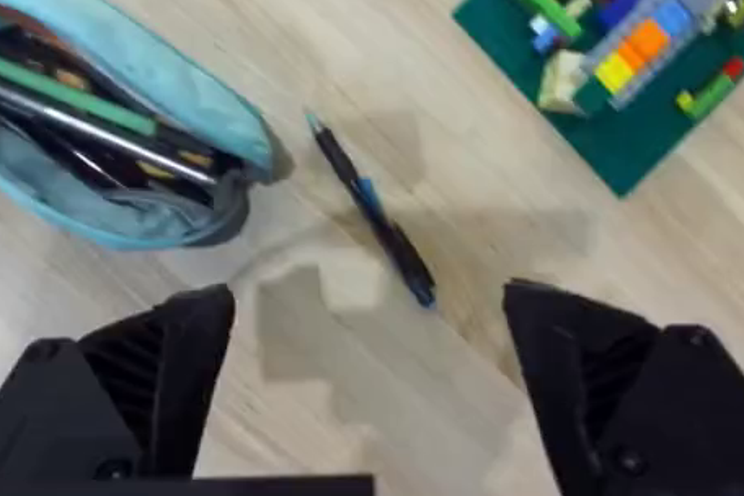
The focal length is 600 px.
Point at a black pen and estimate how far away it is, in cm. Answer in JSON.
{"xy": [392, 237], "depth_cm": 37.3}
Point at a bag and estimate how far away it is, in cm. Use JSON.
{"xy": [131, 221], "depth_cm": 30.1}
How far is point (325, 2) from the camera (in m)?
0.370
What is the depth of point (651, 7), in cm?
31.3
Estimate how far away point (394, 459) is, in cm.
38.8
